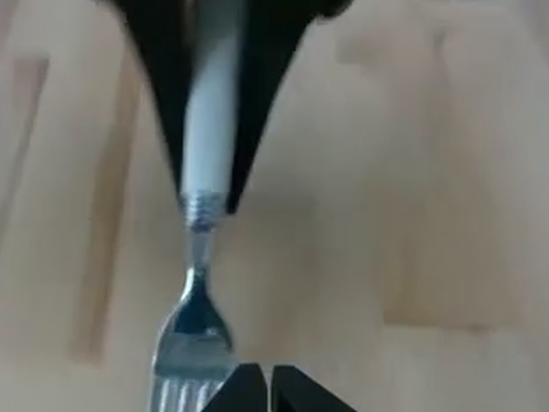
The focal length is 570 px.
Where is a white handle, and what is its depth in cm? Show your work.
Location: (208, 87)
Endpoints: (192, 81), (236, 85)
Size in the image = √((236 - 192)² + (85 - 81)²) = 44 px
Physical size ≈ 1.3 cm
Depth = focal length · physical size / size in the image = 570 · 1.3 / 44 = 16.8 cm
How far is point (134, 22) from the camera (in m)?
0.158
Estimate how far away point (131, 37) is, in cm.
16.2
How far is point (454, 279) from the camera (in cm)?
18.9
